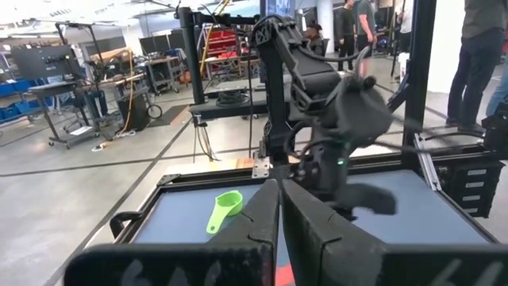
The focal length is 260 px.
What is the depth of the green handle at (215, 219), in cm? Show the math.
True size ≈ 7.2 cm
Endpoints: (207, 232), (224, 206)
Size in the image = sqrt((224 - 207)^2 + (232 - 206)^2) = 31 px
Distance from the camera = focal length * true size / size in the image = 260 * 7.2 / 31 = 60.4 cm
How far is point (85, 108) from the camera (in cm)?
470.0
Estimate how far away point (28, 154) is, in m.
4.069
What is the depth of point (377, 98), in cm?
30.1
